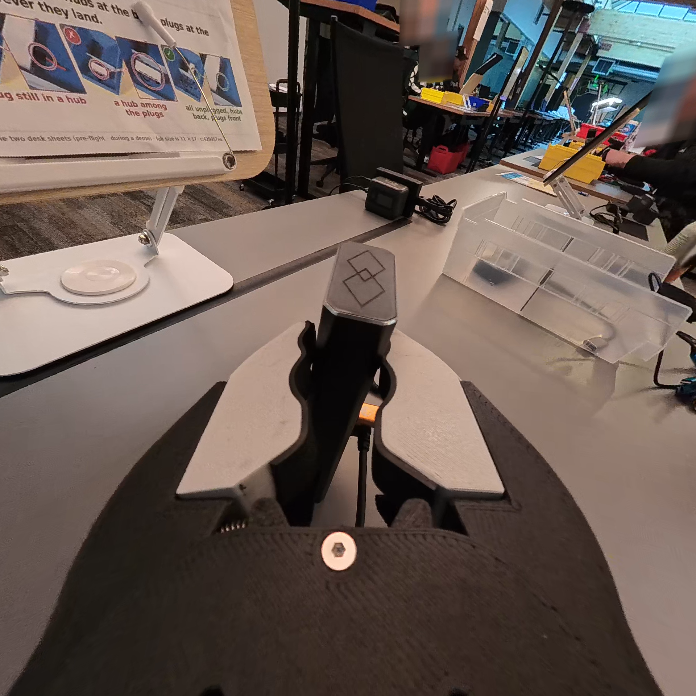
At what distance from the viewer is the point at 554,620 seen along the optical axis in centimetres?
4.2

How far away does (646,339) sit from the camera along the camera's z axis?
1.162 feet

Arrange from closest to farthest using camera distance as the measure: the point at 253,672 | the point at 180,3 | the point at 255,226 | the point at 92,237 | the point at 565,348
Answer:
the point at 253,672 → the point at 180,3 → the point at 565,348 → the point at 255,226 → the point at 92,237

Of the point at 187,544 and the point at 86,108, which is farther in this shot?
the point at 86,108

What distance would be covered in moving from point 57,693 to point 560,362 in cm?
45.9

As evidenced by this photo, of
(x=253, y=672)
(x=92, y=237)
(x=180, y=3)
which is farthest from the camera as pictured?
(x=92, y=237)

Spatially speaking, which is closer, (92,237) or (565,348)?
(565,348)

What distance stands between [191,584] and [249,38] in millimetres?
371

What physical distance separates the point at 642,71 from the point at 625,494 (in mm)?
7906

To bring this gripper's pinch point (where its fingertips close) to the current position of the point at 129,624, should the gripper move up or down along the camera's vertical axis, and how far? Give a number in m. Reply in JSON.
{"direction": "down", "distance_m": 0.049}

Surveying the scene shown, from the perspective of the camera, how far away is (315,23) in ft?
6.014

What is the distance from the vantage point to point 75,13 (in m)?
0.171

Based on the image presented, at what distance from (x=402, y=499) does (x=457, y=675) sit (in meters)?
0.034

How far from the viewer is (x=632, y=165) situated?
5.243 feet

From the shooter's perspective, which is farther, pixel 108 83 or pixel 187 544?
pixel 108 83

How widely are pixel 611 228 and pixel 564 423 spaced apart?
1150 mm

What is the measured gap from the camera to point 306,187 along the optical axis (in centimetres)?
248.5

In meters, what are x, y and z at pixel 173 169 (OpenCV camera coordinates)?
(-0.129, -0.131, 0.215)

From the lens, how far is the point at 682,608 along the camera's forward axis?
20.0 centimetres

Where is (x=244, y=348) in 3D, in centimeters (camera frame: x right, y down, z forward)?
(-10.2, 0.0, 28.8)

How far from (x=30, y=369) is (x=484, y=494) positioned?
319 mm

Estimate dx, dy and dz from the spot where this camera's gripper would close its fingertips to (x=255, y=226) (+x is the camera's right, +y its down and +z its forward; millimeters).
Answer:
(-150, -188, 329)

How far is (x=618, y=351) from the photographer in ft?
1.246

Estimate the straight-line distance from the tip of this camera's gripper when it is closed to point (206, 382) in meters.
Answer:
0.168

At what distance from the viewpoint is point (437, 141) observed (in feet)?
13.783

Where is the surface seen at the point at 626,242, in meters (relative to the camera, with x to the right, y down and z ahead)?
(0.446, -0.169, 0.468)

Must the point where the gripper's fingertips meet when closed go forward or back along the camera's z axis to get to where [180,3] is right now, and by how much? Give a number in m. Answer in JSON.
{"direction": "forward", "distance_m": 0.063}
